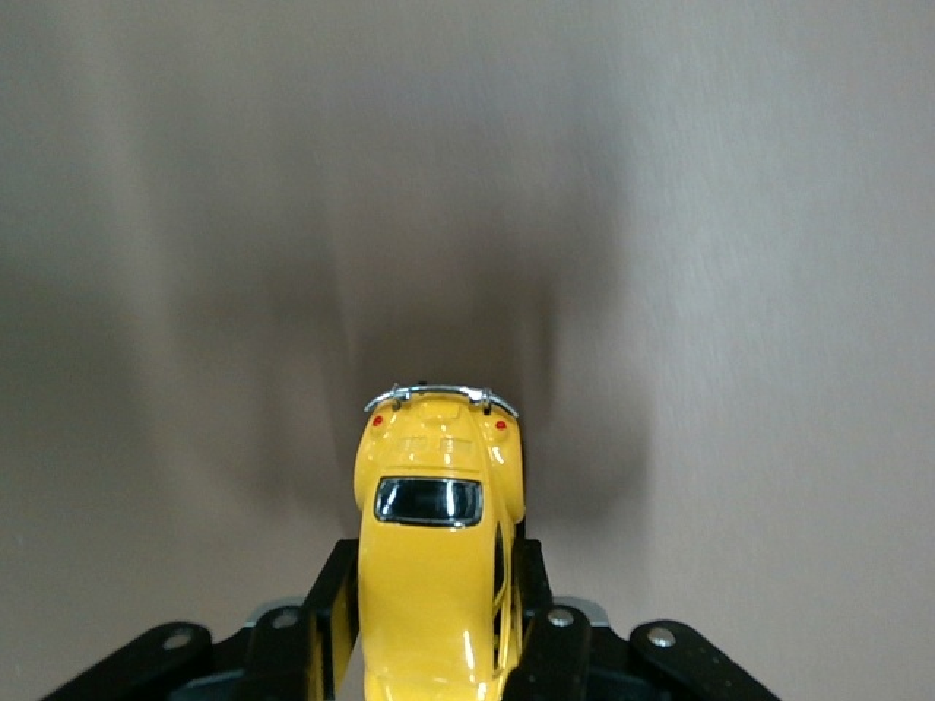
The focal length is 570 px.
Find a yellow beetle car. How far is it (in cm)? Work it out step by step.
Pixel: (440, 497)
Edge pixels: (360, 542), (512, 542)
Size in pixels = 512 - 360 = 152 px
Real size ≈ 3.8 cm
Depth = focal length × real size / size in pixels = 570 × 3.8 / 152 = 14.2 cm
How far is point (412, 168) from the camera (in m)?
0.148
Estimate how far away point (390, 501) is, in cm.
13.5
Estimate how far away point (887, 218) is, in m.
0.137
